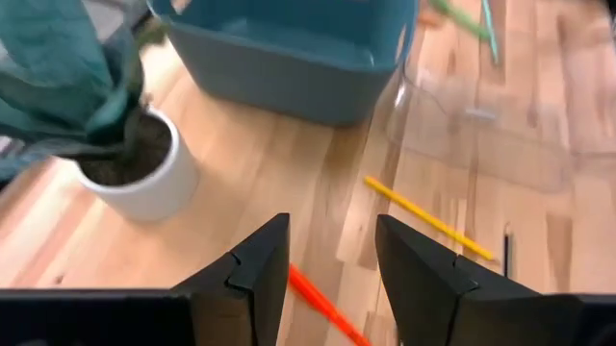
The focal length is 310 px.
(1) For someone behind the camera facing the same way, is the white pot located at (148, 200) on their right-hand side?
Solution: no
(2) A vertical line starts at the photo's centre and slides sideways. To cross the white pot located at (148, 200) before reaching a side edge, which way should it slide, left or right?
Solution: left
